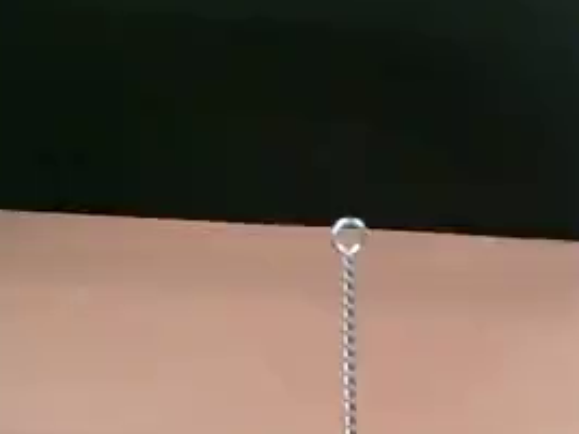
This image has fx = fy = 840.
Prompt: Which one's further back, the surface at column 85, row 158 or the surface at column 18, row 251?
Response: the surface at column 85, row 158

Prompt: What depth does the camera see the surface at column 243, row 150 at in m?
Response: 1.37 m

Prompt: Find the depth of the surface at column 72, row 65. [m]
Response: 1.39 m

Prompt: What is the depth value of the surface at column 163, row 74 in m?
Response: 1.37 m

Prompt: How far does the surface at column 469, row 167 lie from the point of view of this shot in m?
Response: 1.30 m

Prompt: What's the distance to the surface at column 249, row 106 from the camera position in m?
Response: 1.35 m

